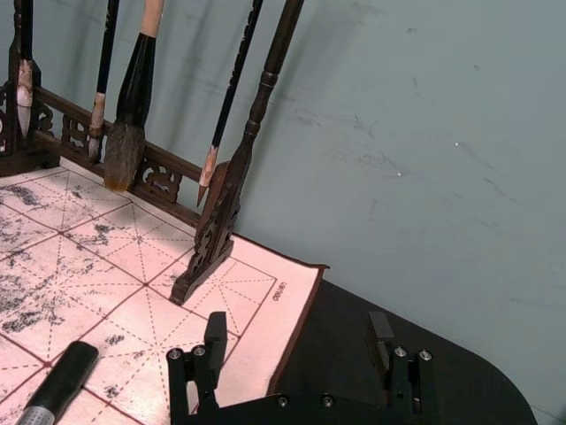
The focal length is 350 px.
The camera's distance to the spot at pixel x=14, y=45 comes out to thirty-two centimetres.
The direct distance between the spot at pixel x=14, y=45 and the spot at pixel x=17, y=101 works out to five centimetres.
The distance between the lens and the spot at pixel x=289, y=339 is thirty-one centimetres.
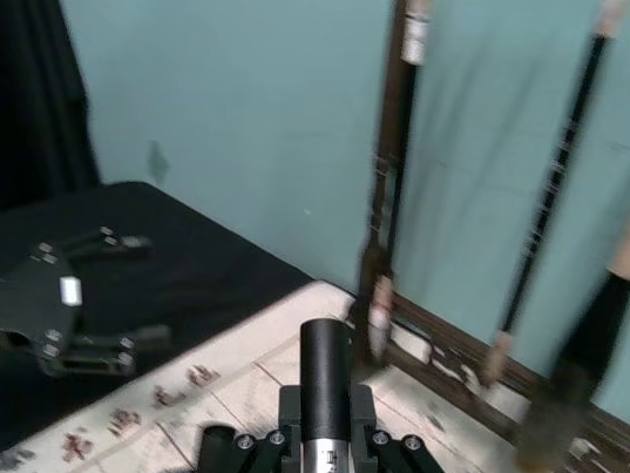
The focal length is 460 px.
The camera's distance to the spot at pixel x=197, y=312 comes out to forty-seven centimetres.
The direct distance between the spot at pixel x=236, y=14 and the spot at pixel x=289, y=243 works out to twenty-six centimetres.
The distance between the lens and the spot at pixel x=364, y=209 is forty-six centimetres.
